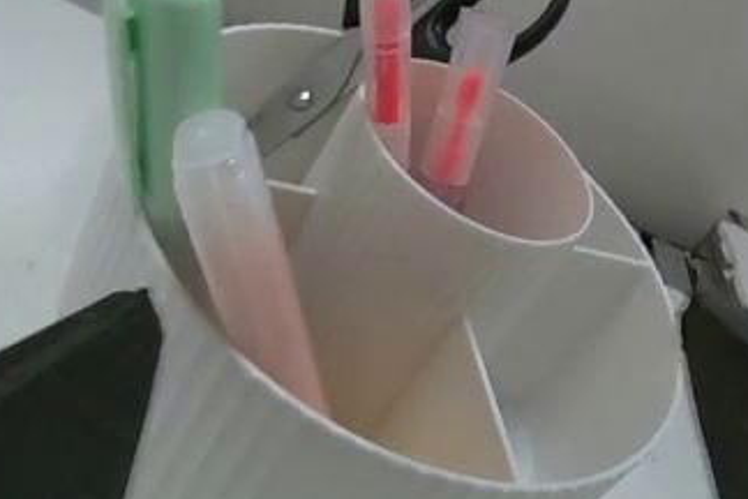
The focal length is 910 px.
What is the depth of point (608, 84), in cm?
47.4
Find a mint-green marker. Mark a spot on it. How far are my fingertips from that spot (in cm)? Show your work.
Where the fingertips would meet: pixel (419, 308), depth ~ 14.9 cm
Mint-green marker: pixel (162, 12), depth ~ 15.0 cm
Ahead = object depth - fingertip depth = 15.0 - 14.9 = 0.1 cm
Right of the fingertips ~ -4.3 cm
Down from the fingertips ~ -4.9 cm
Distance = sqrt(ahead**2 + right**2 + down**2) = sqrt(0.1**2 + (-4.3)**2 + (-4.9)**2) = 6.5 cm
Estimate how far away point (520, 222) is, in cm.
22.4
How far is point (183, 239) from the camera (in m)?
0.17
